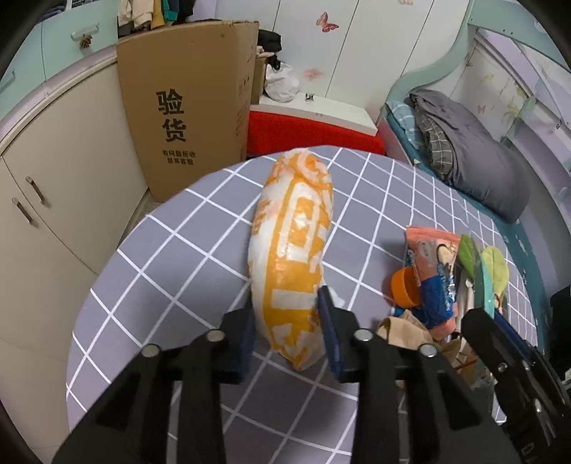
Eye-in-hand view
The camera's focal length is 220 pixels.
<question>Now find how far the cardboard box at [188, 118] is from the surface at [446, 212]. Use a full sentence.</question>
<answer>The direct distance between the surface at [446, 212] and the cardboard box at [188, 118] works out to 75.4 centimeters.</answer>
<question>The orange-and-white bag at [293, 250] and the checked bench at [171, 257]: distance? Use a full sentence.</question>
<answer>The orange-and-white bag at [293, 250] and the checked bench at [171, 257] sit about 8.5 centimeters from each other.</answer>
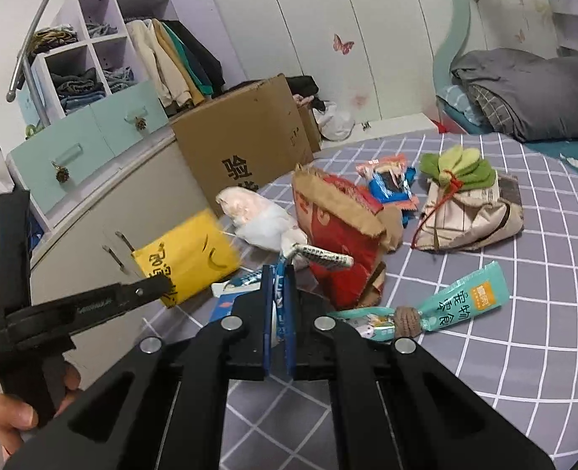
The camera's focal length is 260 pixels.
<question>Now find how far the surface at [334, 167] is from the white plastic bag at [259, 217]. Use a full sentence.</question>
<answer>The direct distance between the white plastic bag at [259, 217] and the surface at [334, 167] works out to 16.8 centimeters.</answer>
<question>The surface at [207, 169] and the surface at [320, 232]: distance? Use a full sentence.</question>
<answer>The surface at [207, 169] and the surface at [320, 232] sit about 92.1 centimeters from each other.</answer>
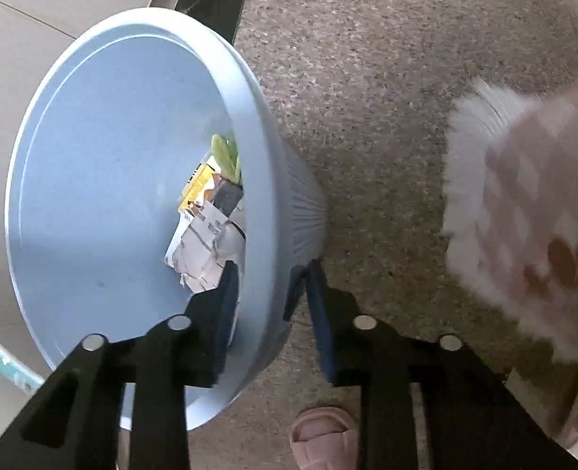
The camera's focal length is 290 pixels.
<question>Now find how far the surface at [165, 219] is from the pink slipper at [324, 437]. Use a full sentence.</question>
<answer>The direct distance between the pink slipper at [324, 437] and the surface at [165, 219] works out to 37.1 centimeters.</answer>
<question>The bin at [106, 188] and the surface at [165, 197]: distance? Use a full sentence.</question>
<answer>The bin at [106, 188] and the surface at [165, 197] sit about 7.8 centimeters from each other.</answer>
